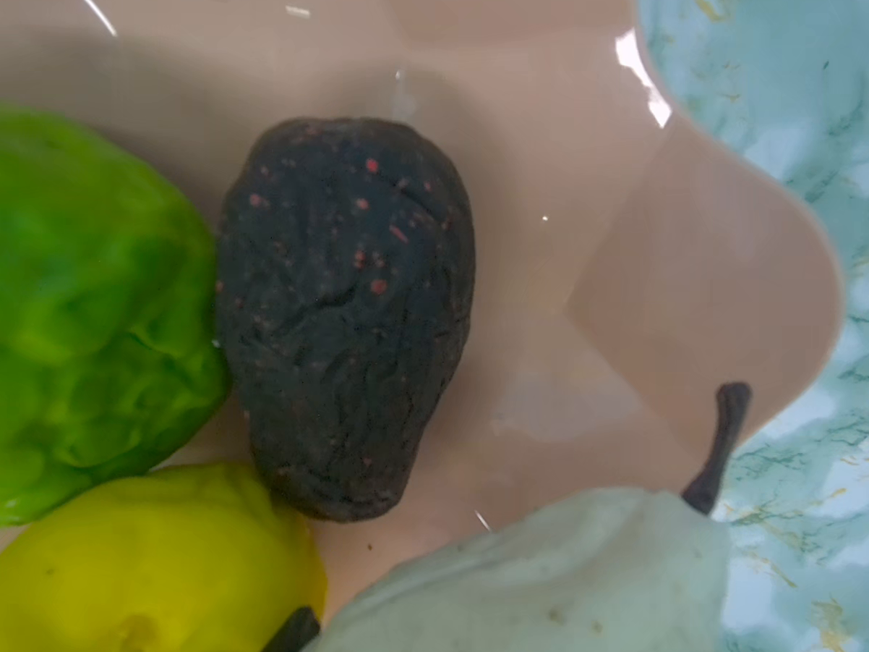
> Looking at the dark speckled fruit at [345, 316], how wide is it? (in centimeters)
~4.6cm
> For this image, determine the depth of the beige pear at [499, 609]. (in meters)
~0.069m
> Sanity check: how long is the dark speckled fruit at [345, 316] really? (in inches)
~3.0in
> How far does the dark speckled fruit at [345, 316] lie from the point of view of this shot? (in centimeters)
~8.1cm
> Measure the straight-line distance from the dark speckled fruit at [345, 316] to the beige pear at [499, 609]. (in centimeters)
~4.9cm
